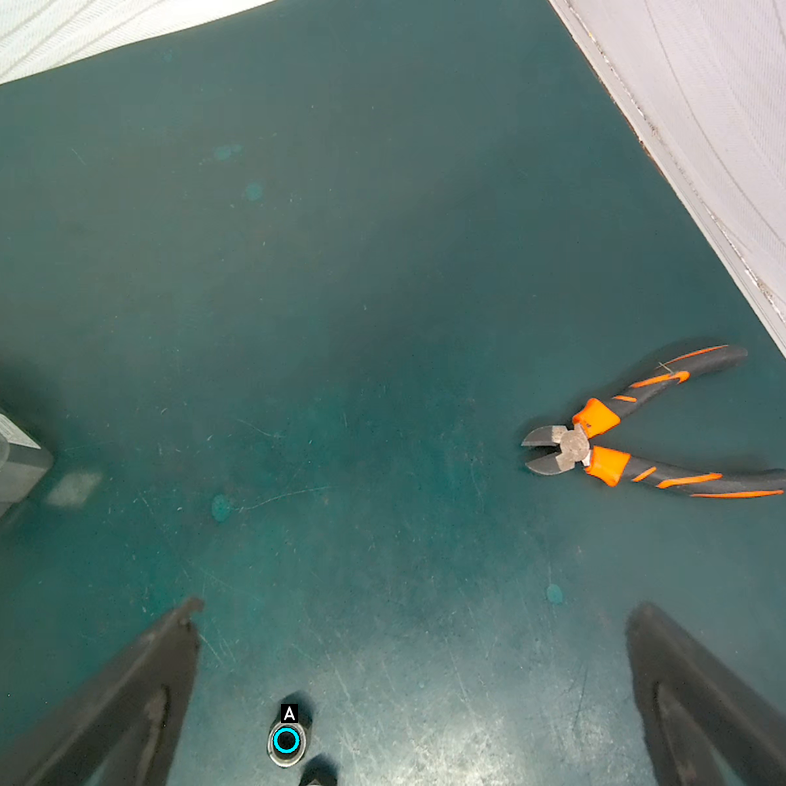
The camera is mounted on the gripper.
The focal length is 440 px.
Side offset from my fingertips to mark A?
That's 6.8 centimetres left.
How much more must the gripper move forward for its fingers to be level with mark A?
Approx. 7.5 centimetres.
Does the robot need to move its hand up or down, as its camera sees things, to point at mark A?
Should be down.
